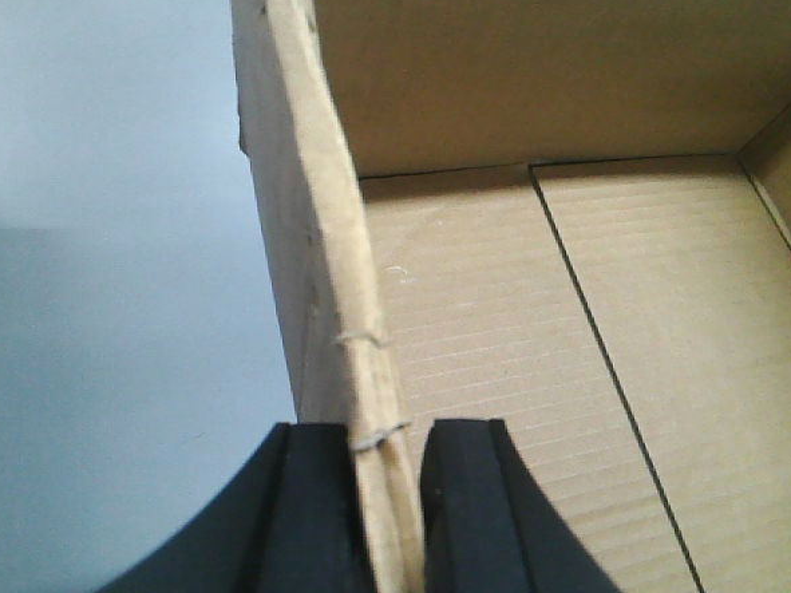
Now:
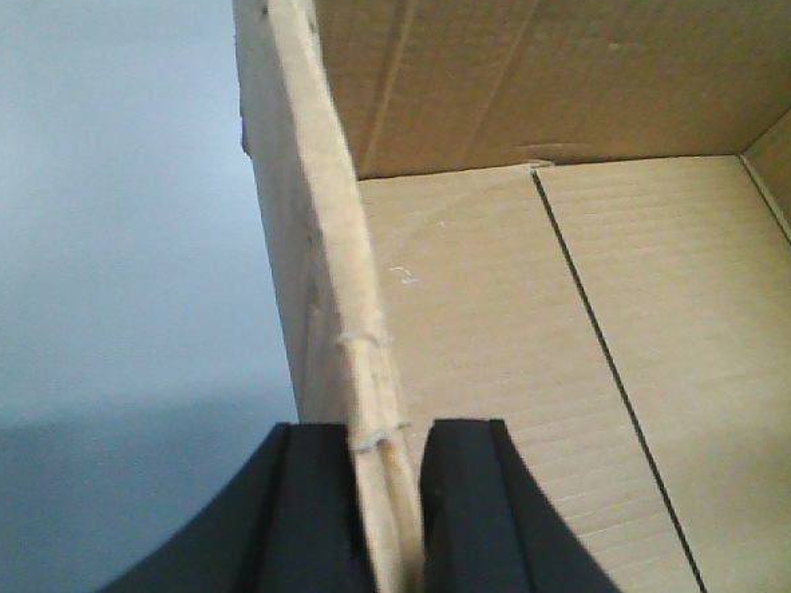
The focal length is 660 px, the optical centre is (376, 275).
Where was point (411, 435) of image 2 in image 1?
[410, 434]
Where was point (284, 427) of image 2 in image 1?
on the gripper
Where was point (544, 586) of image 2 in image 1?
on the gripper
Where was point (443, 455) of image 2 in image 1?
on the gripper
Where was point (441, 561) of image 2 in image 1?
on the gripper
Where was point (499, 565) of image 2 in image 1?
on the gripper
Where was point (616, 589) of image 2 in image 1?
on the gripper
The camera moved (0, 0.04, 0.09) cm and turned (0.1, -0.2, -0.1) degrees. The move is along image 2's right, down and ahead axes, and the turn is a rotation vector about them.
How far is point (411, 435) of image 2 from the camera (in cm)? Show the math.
In image 1: (410, 434)
Lens distortion: small
With the camera's turn undone = (410, 434) rotated by (-0.1, 0.2, 0.1) degrees = (412, 435)
Shift in x = 412 - 411 = 1 px, too small to triangulate
Depth by eye ~ 28.2 cm
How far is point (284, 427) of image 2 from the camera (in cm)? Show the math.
In image 1: it moves with the camera, so can't triangulate
Depth by eye ~ 9.8 cm
